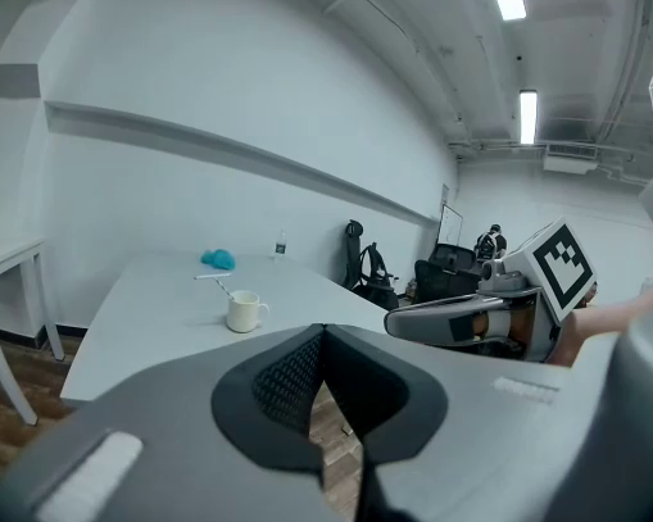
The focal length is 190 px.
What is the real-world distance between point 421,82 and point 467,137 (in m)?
1.508

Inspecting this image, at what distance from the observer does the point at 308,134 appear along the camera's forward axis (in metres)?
1.255

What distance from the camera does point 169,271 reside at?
0.703 metres

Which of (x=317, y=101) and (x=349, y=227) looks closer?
(x=317, y=101)

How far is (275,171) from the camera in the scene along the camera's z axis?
1310mm

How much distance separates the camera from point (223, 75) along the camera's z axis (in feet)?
2.518

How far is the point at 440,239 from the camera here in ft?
9.354

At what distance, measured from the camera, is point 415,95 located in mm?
1952

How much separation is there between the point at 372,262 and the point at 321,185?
0.827 m

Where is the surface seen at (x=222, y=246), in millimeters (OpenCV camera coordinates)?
(-713, -85, 1227)

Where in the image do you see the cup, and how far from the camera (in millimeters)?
(244, 312), 489 millimeters

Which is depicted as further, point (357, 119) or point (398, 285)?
point (398, 285)

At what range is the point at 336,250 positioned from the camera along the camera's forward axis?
6.351 ft

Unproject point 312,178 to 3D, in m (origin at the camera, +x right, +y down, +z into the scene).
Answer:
(-0.117, -0.690, 1.527)

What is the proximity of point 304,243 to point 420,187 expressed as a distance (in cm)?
195.7

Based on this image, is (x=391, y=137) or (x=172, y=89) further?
(x=391, y=137)

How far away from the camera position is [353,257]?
5.948ft

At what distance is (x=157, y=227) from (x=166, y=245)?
0.125 metres
